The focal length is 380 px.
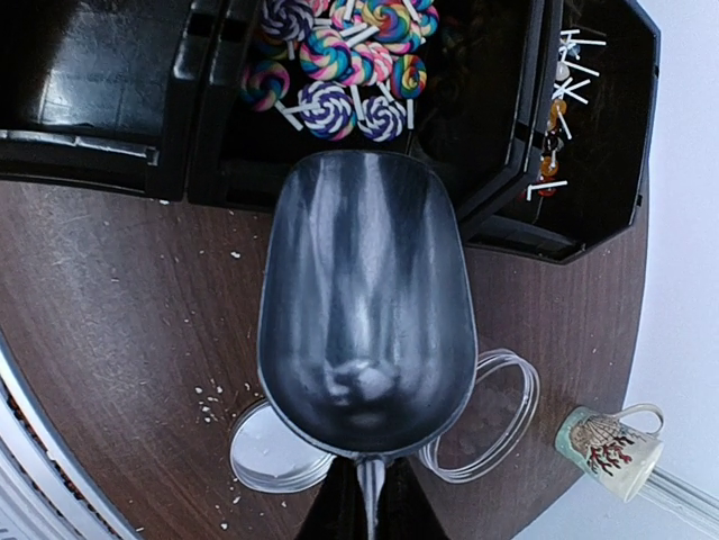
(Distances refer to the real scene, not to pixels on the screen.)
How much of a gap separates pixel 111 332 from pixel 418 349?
0.177m

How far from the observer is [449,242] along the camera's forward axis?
11.9cm

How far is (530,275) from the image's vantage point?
0.333 m

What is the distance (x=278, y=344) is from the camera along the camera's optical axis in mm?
96

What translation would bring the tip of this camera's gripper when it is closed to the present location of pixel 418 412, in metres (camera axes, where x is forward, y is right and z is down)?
(0.001, 0.012, -0.017)

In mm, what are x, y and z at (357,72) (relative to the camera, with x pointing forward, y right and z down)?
(166, -4, -93)

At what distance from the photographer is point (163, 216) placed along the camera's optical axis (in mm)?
184

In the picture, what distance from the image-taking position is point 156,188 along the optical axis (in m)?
0.129

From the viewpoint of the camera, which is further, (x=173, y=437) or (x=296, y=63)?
(x=173, y=437)

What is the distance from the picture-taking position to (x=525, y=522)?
503mm

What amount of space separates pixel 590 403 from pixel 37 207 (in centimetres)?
65.9

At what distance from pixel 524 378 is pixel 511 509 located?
0.258m

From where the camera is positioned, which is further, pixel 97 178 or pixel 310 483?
pixel 310 483

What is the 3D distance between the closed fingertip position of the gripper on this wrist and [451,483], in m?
0.331

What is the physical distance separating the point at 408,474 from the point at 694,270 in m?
0.593

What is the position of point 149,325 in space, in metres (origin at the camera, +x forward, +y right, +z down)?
(0.191, -0.122, 0.033)

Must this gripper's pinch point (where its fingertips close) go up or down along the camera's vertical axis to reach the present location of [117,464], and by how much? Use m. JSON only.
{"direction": "down", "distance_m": 0.077}

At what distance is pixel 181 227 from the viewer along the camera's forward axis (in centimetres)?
19.0

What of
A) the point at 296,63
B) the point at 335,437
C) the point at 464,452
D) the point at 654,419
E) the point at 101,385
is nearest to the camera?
the point at 335,437

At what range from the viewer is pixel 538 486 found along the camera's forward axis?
0.479 meters

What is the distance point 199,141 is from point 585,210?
244mm

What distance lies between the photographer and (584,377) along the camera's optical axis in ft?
1.470

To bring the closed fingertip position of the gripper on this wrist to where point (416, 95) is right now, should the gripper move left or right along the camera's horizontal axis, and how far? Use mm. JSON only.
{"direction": "right", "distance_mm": 25}

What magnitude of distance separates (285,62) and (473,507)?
49.4 centimetres

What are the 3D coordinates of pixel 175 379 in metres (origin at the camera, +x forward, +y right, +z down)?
(0.205, -0.115, 0.068)

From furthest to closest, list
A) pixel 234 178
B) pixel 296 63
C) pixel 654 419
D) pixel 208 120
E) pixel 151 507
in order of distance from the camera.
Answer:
pixel 654 419 → pixel 151 507 → pixel 296 63 → pixel 234 178 → pixel 208 120
